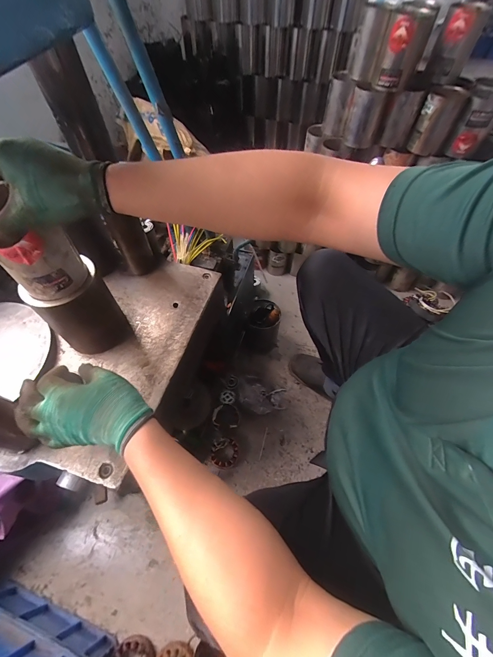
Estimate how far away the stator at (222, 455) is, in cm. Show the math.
Edges: (224, 437), (224, 469)
Actual size: about 9.4 cm
Size in pixels = 469 - 437 = 32 px
Focal length: about 280 px
Depth = focal length * actual size / size in pixels = 280 * 9.4 / 32 = 82.2 cm
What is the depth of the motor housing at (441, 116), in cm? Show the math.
Edges: (454, 85), (416, 155)
Actual size: about 21.6 cm
Size in pixels = sqrt((454 - 416)^2 + (155 - 85)^2) = 80 px
Depth = focal length * actual size / size in pixels = 280 * 21.6 / 80 = 75.6 cm
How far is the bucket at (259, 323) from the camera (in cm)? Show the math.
Edges: (266, 299), (258, 353)
Actual size: about 19.3 cm
Size in pixels = sqrt((266 - 258)^2 + (353 - 299)^2) = 55 px
Depth = focal length * actual size / size in pixels = 280 * 19.3 / 55 = 98.3 cm
